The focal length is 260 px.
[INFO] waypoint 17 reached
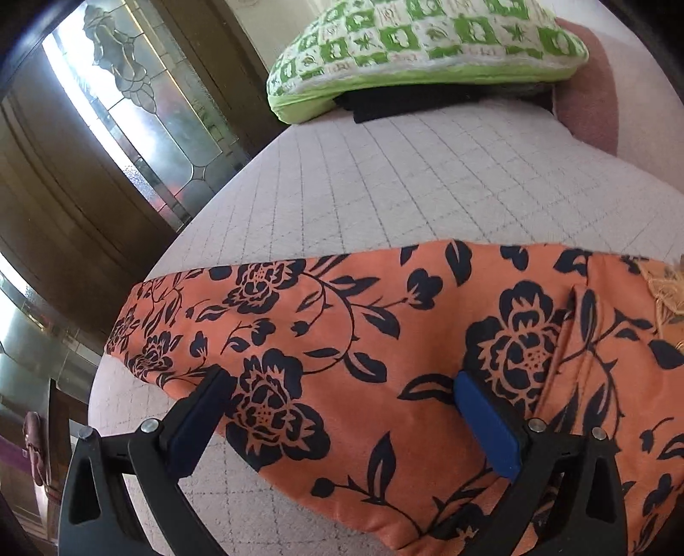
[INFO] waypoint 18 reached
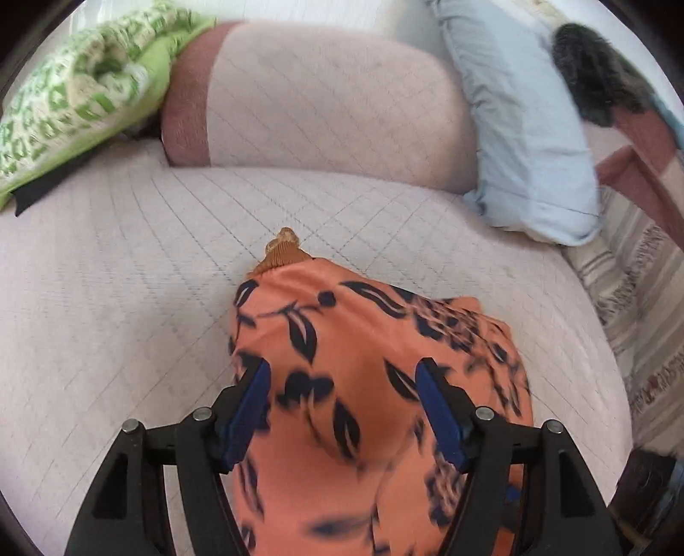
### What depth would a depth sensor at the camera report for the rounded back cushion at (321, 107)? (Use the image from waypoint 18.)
31.5 cm

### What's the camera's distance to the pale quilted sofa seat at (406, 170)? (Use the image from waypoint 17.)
23.4 cm

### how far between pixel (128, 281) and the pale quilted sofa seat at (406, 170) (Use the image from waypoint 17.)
75.7 cm

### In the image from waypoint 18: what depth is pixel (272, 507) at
9.1 cm

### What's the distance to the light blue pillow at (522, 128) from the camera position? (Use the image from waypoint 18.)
29.1 cm

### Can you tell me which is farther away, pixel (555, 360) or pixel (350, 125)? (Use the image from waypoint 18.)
Pixel (350, 125)

